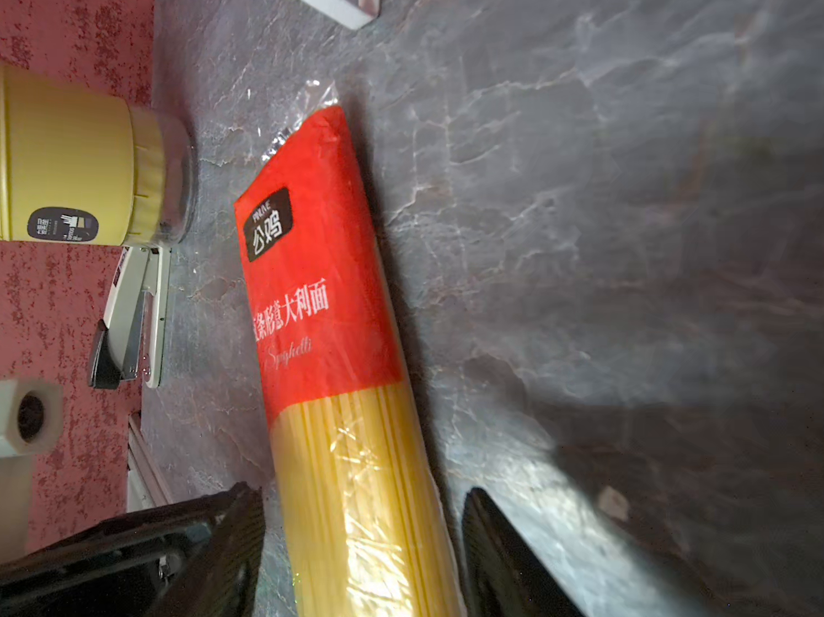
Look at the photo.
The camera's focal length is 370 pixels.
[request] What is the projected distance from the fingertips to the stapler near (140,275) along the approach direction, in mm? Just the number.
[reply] 264
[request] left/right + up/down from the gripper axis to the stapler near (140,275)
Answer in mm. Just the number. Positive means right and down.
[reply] [-201, 52]
